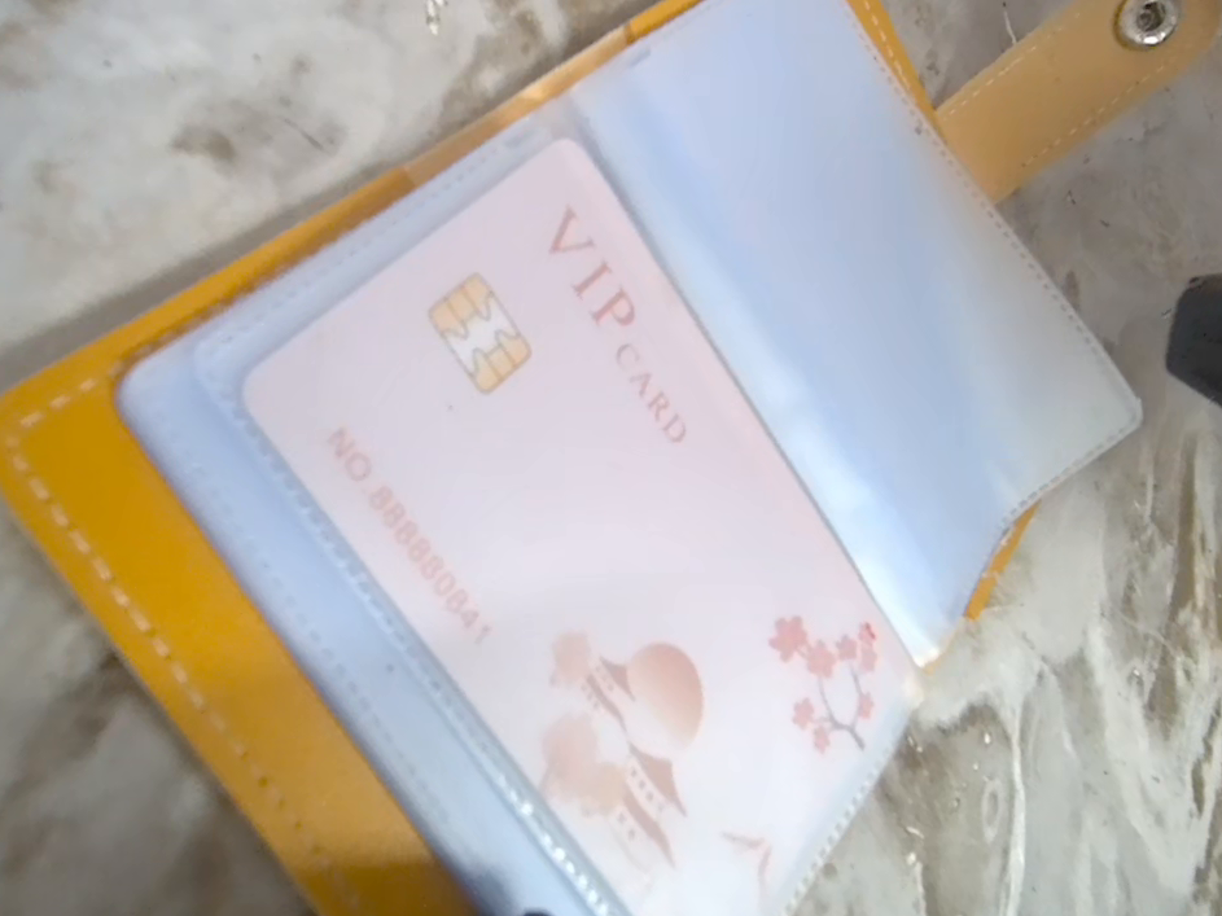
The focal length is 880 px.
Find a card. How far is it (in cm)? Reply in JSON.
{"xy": [511, 419], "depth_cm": 10.2}
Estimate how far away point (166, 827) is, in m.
0.088
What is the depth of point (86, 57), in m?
0.097
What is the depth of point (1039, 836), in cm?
15.1
